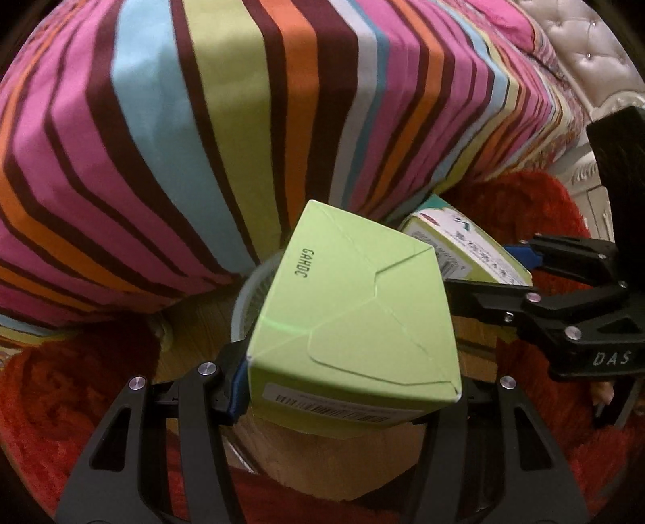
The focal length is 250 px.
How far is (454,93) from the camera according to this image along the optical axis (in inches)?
5.31

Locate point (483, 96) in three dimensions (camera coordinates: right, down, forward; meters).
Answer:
(0.142, -0.146, 0.146)

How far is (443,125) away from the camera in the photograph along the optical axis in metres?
0.174

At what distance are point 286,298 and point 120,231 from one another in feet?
0.463

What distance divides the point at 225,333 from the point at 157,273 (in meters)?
0.342

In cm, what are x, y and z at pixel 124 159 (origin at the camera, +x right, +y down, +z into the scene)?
(-9.3, -4.8, 8.1)

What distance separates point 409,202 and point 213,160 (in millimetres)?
300

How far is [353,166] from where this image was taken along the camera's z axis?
0.610ft

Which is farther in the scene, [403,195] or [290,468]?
[290,468]

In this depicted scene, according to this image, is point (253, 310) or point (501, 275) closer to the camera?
point (501, 275)

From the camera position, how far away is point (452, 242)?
100mm

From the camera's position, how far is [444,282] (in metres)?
0.106

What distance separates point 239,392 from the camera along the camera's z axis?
6.7 cm

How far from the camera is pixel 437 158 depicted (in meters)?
0.233

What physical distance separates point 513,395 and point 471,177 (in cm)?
36.9

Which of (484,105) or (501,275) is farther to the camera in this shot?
(484,105)

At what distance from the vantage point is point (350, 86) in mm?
109

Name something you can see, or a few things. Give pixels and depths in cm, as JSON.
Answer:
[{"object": "plain green box", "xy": [351, 318], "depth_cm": 5.1}]
